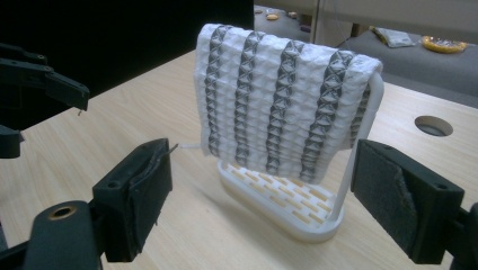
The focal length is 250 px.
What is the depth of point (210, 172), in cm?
34.3
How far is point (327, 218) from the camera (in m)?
0.254
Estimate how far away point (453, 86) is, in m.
1.477
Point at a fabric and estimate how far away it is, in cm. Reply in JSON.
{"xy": [281, 87], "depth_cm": 18.0}
